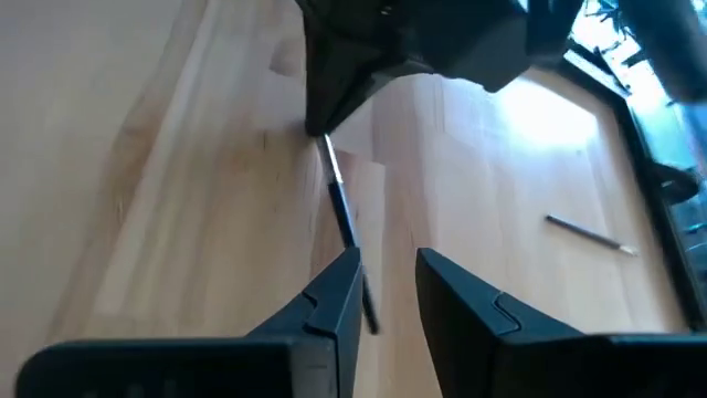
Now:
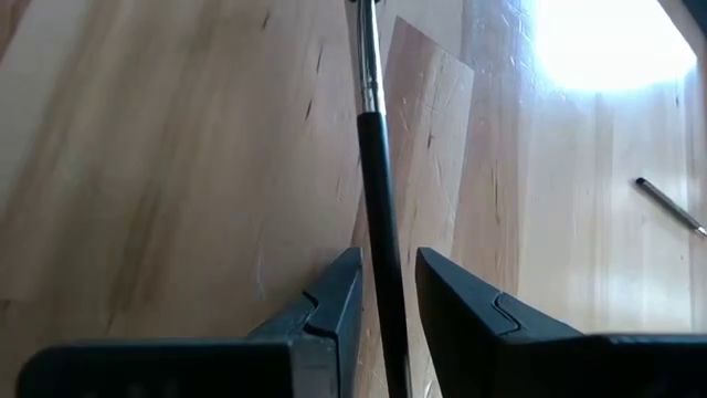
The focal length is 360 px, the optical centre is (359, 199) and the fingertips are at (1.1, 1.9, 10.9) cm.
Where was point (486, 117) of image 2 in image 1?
[398, 193]
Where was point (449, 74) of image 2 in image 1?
[366, 172]
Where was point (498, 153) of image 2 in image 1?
[411, 214]
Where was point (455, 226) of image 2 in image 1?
[382, 268]
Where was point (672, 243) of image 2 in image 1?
[595, 262]
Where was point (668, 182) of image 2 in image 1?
[582, 215]
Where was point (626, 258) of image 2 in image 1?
[547, 277]
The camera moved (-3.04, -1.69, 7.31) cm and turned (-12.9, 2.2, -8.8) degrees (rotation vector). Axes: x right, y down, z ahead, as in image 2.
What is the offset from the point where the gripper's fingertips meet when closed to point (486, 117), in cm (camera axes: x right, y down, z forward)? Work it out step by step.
Match in image 1: (398, 193)
Lens distortion: small
Corrected for the turn = (398, 193) rotated by (12.9, -2.2, 8.8) degrees = (392, 116)
Parallax in x = 392 - 486 = -94 px
Pixels from centre = 392 - 359 = 33 px
Depth = (focal length * move right - pixels from centre * move ahead) / parallax = (360 * (-3.04) - 33 * 7.31) / (-94) = (-1094.4 - 241.23) / (-94) = -1335.63 / (-94) = 14.2 cm
Right of the camera = (x - centre x) * depth / focal length = (486 - 359) * 14.2 / 360 = 5.0 cm
Down from the camera = (y - centre y) * depth / focal length = (117 - 199) * 14.2 / 360 = -3.2 cm
From the fingertips = (right, down, depth) - fingertips = (5.0, -3.2, 14.2) - (1.1, 1.9, 10.9) = (3.9, -5.1, 3.3) cm
If I closed now, would that point be between the fingertips? no
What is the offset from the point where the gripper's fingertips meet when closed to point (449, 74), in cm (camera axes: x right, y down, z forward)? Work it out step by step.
Match in image 1: (366, 172)
Lens distortion: small
Corrected for the turn = (366, 172) rotated by (12.9, -2.2, 8.8) degrees = (363, 88)
Parallax in x = 363 - 449 = -86 px
Pixels from centre = 363 - 359 = 4 px
Depth = (focal length * move right - pixels from centre * move ahead) / parallax = (360 * (-3.04) - 4 * 7.31) / (-86) = (-1094.4 - 29.24) / (-86) = -1123.64 / (-86) = 13.1 cm
Right of the camera = (x - centre x) * depth / focal length = (449 - 359) * 13.1 / 360 = 3.3 cm
Down from the camera = (y - centre y) * depth / focal length = (74 - 199) * 13.1 / 360 = -4.5 cm
From the fingertips = (right, down, depth) - fingertips = (3.3, -4.5, 13.1) - (1.1, 1.9, 10.9) = (2.2, -6.4, 2.2) cm
If I closed now, would that point be between the fingertips? no
